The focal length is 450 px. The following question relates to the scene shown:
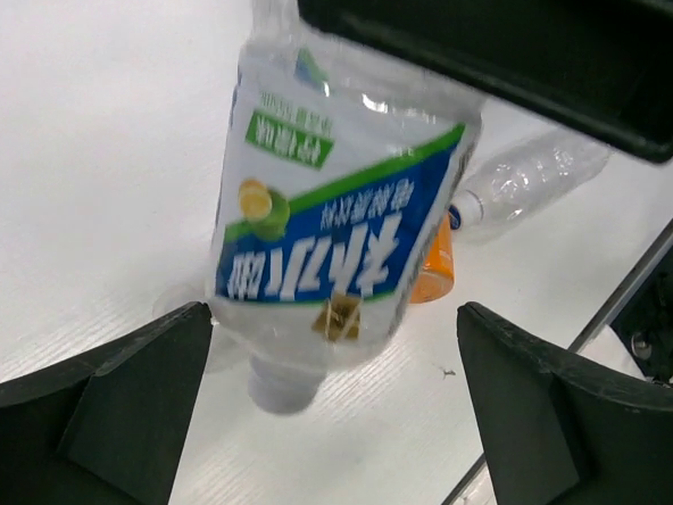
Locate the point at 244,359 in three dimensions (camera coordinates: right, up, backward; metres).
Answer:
(-0.066, -0.077, -0.322)

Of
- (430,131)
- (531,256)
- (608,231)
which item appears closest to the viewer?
(430,131)

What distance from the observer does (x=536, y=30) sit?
85 mm

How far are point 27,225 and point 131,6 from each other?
7.51 inches

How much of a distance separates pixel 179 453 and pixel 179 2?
369 mm

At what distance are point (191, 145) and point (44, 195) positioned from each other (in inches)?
4.10

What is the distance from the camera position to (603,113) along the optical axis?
88mm

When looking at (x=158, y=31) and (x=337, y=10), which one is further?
(x=158, y=31)

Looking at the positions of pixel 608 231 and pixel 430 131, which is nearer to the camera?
pixel 430 131

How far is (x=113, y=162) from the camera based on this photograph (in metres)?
0.321

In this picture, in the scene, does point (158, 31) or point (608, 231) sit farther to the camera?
point (608, 231)

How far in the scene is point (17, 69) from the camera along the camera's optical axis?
314mm

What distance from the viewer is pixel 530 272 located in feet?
1.438

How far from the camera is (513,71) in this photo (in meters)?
0.088

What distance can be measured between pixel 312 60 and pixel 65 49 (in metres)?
0.315

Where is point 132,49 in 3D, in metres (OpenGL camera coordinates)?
(-0.157, 0.156, -0.347)

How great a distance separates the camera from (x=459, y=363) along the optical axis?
38.6cm

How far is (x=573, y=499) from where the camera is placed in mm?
74

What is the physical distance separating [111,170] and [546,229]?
0.407 m

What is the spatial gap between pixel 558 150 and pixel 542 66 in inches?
14.53

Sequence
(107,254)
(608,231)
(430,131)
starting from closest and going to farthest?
(430,131) < (107,254) < (608,231)

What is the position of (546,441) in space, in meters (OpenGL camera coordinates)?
(0.040, -0.036, -0.083)

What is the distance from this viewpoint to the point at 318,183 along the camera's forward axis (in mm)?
109
